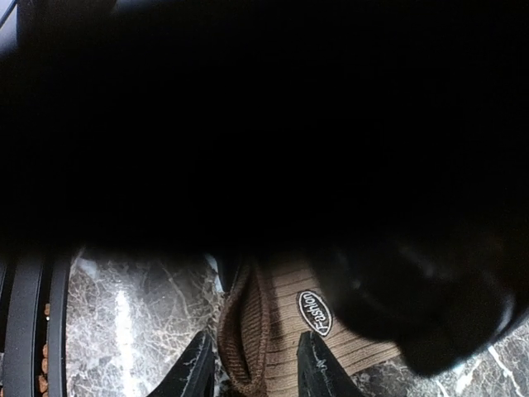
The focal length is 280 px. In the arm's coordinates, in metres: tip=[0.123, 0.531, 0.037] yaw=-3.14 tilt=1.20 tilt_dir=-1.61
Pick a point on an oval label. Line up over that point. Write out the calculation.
Oval label: at (312, 308)
Where the gripper would land: (255, 347)
Error right in the image ~ 0.030 m
Error up in the image ~ 0.025 m
Image right, in the arm's axes = (cos(yaw), sin(yaw)) = (cos(-3.14), sin(-3.14)) = (-1.000, -0.002)
Image up, in the arm's axes = (-sin(yaw), cos(yaw)) = (0.002, -1.000)
Move = error right * image right + error up * image up = 0.030 * (-1.000, -0.002) + 0.025 * (0.002, -1.000) = (-0.030, -0.025) m
New position = tip + move = (0.123, 0.531) + (-0.030, -0.025) = (0.093, 0.506) m
Length of the move = sqrt((-0.030)**2 + (-0.025)**2) = 0.039 m
Lined up to begin with (within 0.02 m)? 0.039 >= 0.02, so no
